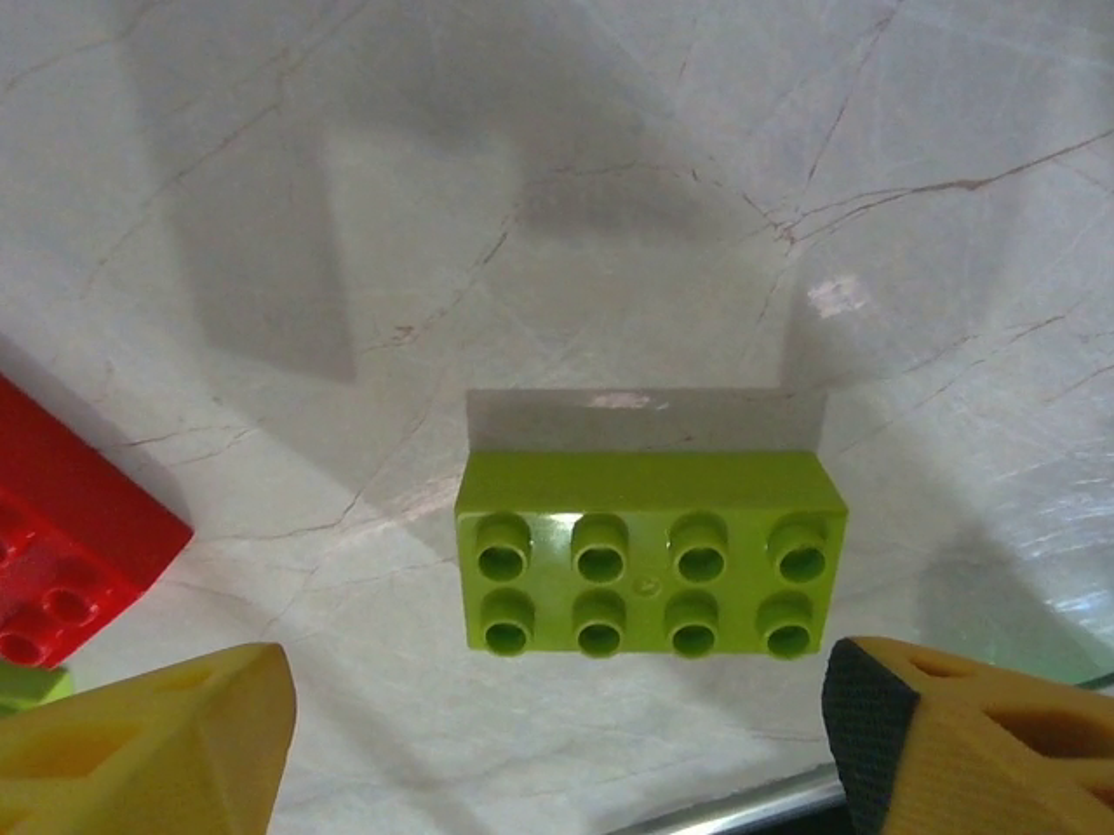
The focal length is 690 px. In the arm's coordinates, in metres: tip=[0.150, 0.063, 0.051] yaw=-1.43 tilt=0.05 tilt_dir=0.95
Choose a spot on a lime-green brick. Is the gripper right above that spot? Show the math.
Lime-green brick: at (648, 554)
Going straight down, the gripper lands at: (563, 568)
Offset right in the image ≈ 0.014 m
Offset up in the image ≈ 0.003 m
Image right, in the arm's axes = (cos(yaw), sin(yaw)) = (cos(-1.43), sin(-1.43)) = (0.140, -0.990)
Image up, in the arm's axes = (-sin(yaw), cos(yaw)) = (0.990, 0.140)
Move = offset right · image right + offset up · image up = 0.014 · (0.140, -0.990) + 0.003 · (0.990, 0.140) = (0.005, -0.013) m
Target = tip + move = (0.150, 0.063) + (0.005, -0.013) = (0.155, 0.050) m
Distance to move = √(0.005² + (-0.013)²) = 0.014 m
Lined up (within 0.02 m)? 0.014 < 0.02, so yes
